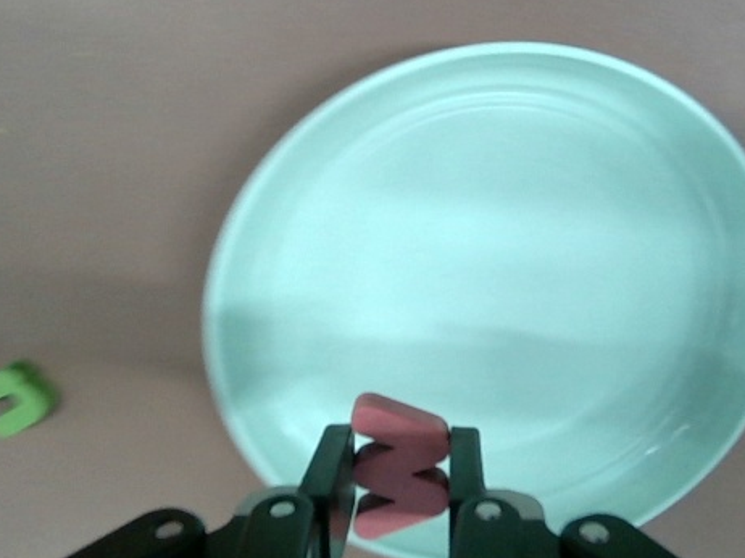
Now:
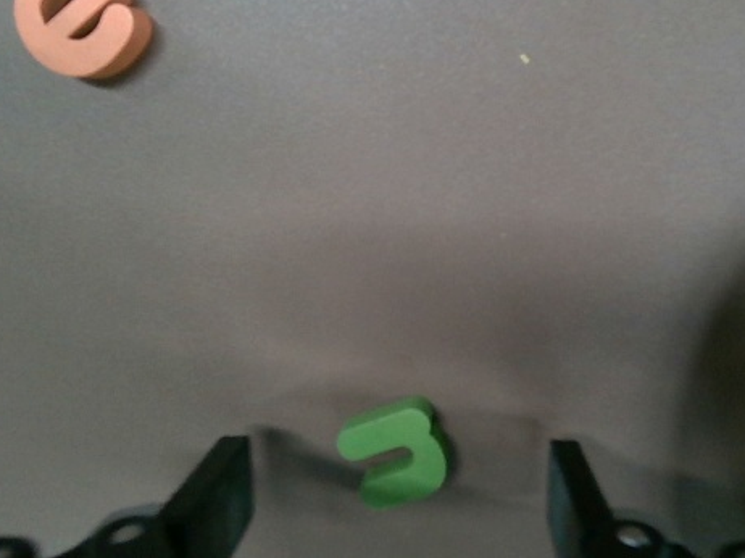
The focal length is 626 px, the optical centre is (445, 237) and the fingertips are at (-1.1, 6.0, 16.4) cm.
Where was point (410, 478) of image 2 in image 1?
[15, 416]
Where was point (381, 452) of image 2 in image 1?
out of view
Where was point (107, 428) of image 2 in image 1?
out of view
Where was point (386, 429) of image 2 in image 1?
out of view
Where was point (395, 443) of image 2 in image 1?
[1, 394]
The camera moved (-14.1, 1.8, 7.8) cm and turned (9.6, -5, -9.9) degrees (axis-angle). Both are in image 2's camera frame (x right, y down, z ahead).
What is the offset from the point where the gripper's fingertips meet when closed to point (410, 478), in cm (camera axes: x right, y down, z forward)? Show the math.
Match in image 1: (15, 416)
Lens distortion: small
Without the rotation = (15, 416) rotated by (-9.6, 5, 9.9) degrees = (39, 448)
Shift in x = 39 - 410 = -371 px
Pixels from centre = 39 - 445 = -406 px
Depth = (focal length × move right - pixels from centre × move ahead) / shift = (626 × (-14.1) - (-406) × 7.8) / (-371) = (-8826.6 - (-3166.8)) / (-371) = -5659.8 / (-371) = 15.3 cm
Right of the camera = (x - centre x) × depth / focal length = (410 - 445) × 15.3 / 626 = -0.9 cm
Down from the camera = (y - centre y) × depth / focal length = (478 - 237) × 15.3 / 626 = 5.9 cm
From the fingertips = (right, down, depth) - fingertips = (-0.9, 5.9, 15.3) - (-1.1, 6.0, 16.4) = (0.2, -0.1, -1.1) cm
Would closing now pinch that exact spot? yes
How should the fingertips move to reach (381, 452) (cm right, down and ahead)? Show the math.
Match in image 1: out of view, so can't triangulate
Depth ≈ 15.1 cm
Right of the camera = (x - centre x) × depth / focal length = (381 - 445) × 15.1 / 626 = -1.5 cm
Down from the camera = (y - centre y) × depth / focal length = (452 - 237) × 15.1 / 626 = 5.2 cm
From the fingertips = (right, down, depth) - fingertips = (-1.5, 5.2, 15.1) - (-1.1, 6.0, 16.4) = (-0.4, -0.8, -1.3) cm
Would closing now pinch that exact spot? yes
